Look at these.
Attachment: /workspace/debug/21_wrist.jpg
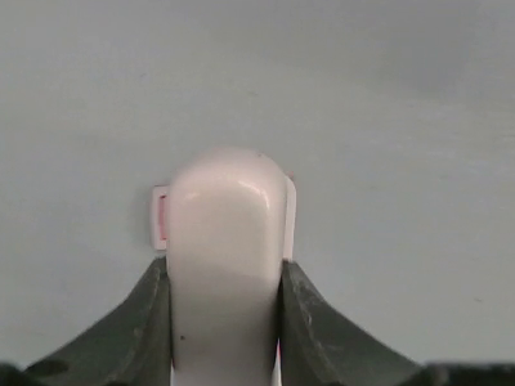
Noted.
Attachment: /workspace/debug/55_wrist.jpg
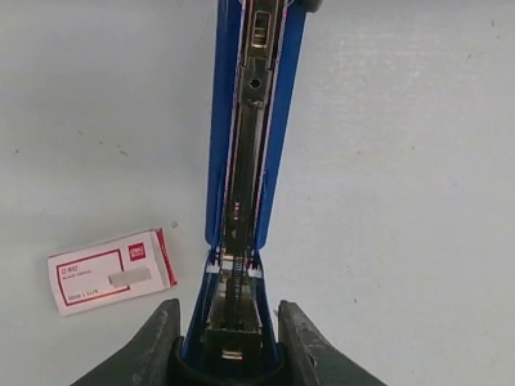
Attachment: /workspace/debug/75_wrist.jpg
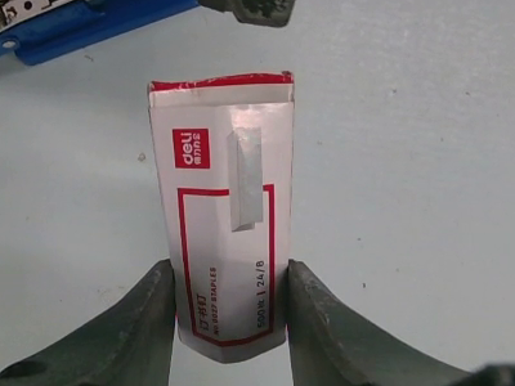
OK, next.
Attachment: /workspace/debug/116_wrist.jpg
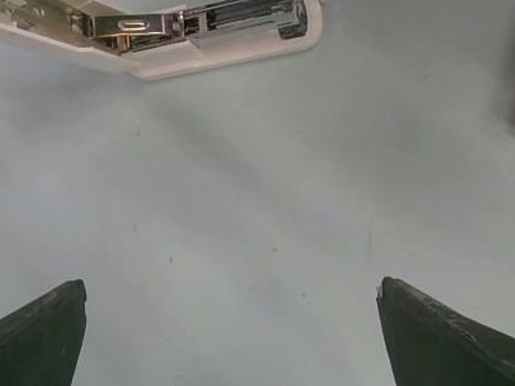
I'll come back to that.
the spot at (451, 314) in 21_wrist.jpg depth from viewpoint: 28 cm.
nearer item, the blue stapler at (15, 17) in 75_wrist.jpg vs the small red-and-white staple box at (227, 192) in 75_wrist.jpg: The small red-and-white staple box.
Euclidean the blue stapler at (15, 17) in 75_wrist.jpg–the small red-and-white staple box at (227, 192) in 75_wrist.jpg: 16 cm.
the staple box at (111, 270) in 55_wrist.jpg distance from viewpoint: 30 cm.
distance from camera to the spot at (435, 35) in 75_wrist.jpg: 24 cm.
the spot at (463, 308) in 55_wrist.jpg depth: 32 cm.
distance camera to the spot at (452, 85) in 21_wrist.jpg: 28 cm.
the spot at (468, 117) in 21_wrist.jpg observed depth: 28 cm.
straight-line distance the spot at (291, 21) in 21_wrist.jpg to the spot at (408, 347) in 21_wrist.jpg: 20 cm.
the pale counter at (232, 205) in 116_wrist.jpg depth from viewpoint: 26 cm.
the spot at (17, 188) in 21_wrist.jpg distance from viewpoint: 31 cm.
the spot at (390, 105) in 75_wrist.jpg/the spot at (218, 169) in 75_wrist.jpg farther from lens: The spot at (390, 105) in 75_wrist.jpg.
